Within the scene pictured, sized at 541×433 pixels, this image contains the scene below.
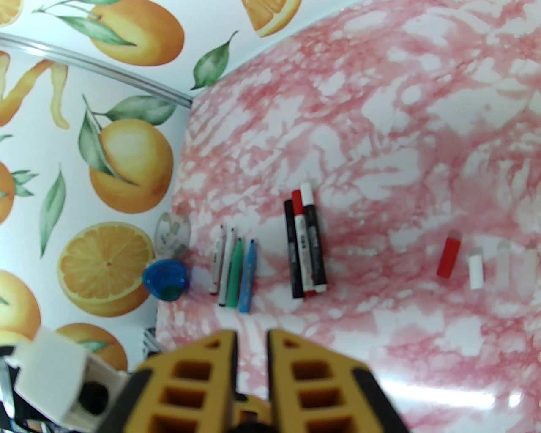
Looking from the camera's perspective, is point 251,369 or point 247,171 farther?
point 247,171

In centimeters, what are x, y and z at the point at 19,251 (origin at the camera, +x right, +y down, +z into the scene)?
(-61.5, 12.4, 52.4)

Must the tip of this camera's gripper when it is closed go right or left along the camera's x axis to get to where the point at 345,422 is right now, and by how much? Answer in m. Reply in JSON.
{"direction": "right", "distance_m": 0.019}

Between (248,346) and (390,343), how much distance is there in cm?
23.5

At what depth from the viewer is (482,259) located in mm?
190

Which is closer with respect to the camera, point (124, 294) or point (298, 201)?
point (298, 201)

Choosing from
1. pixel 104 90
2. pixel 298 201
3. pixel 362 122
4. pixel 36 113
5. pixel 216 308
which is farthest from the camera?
pixel 104 90

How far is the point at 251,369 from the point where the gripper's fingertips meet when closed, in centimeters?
36.3

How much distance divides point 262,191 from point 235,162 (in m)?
0.112

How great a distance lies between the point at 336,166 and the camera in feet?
1.170

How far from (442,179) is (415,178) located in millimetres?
34

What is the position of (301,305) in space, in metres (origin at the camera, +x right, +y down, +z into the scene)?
(0.063, 0.131, 0.348)

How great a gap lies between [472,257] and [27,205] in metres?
0.868

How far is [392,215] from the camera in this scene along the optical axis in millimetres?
281

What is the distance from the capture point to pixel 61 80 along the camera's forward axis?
59.7cm

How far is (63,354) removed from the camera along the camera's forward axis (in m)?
0.078

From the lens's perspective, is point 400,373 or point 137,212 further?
point 137,212

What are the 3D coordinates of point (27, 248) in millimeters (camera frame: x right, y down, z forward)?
(-595, 115, 541)

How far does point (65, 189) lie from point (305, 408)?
0.778 m

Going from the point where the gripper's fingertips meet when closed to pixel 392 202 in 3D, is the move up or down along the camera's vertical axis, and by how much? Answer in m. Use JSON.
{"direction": "up", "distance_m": 0.051}

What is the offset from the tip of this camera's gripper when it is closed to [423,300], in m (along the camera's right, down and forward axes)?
(0.168, 0.047, 0.141)

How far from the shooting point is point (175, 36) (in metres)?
0.561

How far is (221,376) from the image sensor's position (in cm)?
6.0

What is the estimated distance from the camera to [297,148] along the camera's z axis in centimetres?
41.8

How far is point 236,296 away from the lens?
0.443 meters

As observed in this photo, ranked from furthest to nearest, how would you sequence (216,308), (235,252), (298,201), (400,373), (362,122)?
(216,308)
(235,252)
(298,201)
(362,122)
(400,373)

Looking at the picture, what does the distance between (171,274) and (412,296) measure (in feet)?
1.533
